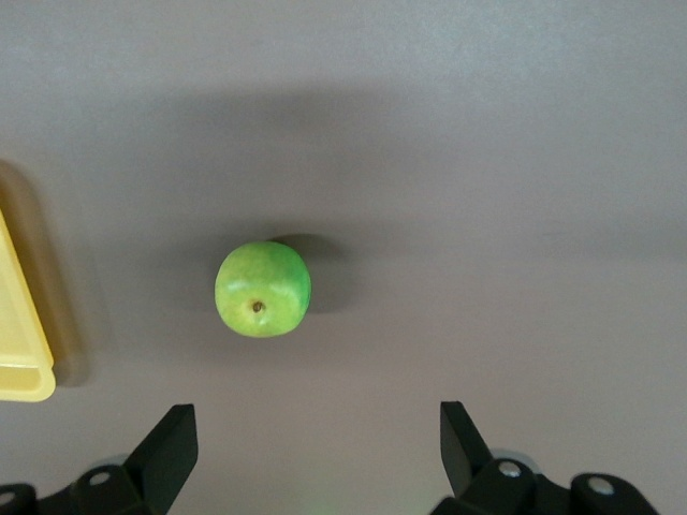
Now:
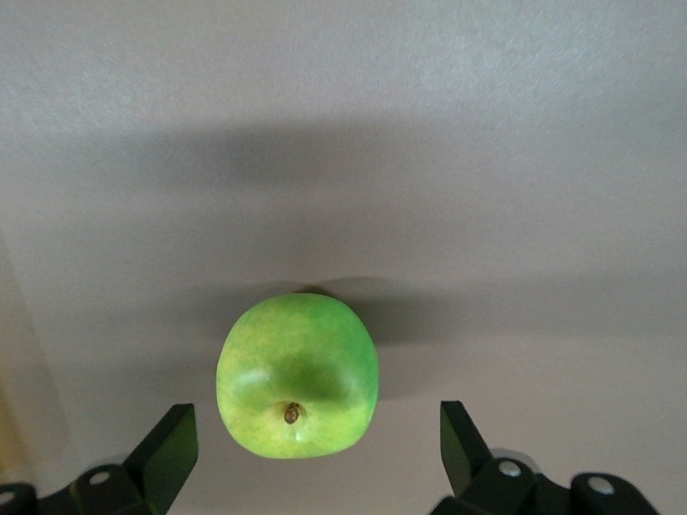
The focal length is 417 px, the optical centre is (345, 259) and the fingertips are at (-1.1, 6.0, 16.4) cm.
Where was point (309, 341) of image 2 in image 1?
[268, 266]
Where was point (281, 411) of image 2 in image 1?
[251, 305]
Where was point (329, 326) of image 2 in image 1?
[280, 259]
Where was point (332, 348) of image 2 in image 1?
[280, 271]
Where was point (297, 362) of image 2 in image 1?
[260, 277]
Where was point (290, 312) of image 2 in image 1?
[258, 250]
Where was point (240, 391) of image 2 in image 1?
[228, 291]
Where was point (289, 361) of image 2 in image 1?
[256, 276]
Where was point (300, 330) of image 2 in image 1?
[263, 260]
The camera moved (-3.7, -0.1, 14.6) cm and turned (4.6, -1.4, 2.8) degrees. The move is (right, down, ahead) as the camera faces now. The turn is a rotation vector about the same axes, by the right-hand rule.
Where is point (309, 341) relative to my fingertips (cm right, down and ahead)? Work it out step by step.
Same point in image 1: (268, 266)
Lens distortion: small
Without the rotation = (268, 266) rotated by (-4.6, 1.4, -2.8) degrees = (279, 303)
Shift in y = 303 - 341 = -38 px
Pixels from centre = 303 - 259 = 44 px
Depth = (focal length × move down - pixels from centre × move ahead) / shift = (417 × (-0.1) - 44 × 14.6) / (-38) = (-41.7 - 642.4) / (-38) = -684.1 / (-38) = 18.0 cm
Right of the camera = (x - centre x) × depth / focal length = (309 - 345) × 18.0 / 417 = -1.6 cm
Down from the camera = (y - centre y) × depth / focal length = (341 - 259) × 18.0 / 417 = 3.5 cm
From the fingertips = (right, down, depth) - fingertips = (-1.6, 3.5, 18.0) - (-1.1, 6.0, 16.4) = (-0.5, -2.5, 1.6) cm
Between the fingers? no
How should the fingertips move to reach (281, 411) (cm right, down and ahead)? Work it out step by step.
Same point in image 1: (251, 305)
Lens distortion: small
Without the rotation = (251, 305) rotated by (-4.6, 1.4, -2.8) degrees = (264, 343)
Shift in y = 343 - 411 = -68 px
Pixels from centre = 343 - 259 = 84 px
Depth = (focal length × move down - pixels from centre × move ahead) / shift = (417 × (-0.1) - 84 × 14.6) / (-68) = (-41.7 - 1226.4) / (-68) = -1268.1 / (-68) = 18.6 cm
Right of the camera = (x - centre x) × depth / focal length = (281 - 345) × 18.6 / 417 = -2.9 cm
Down from the camera = (y - centre y) × depth / focal length = (411 - 259) × 18.6 / 417 = 6.8 cm
From the fingertips = (right, down, depth) - fingertips = (-2.9, 6.8, 18.6) - (-1.1, 6.0, 16.4) = (-1.8, 0.8, 2.2) cm
Between the fingers? no
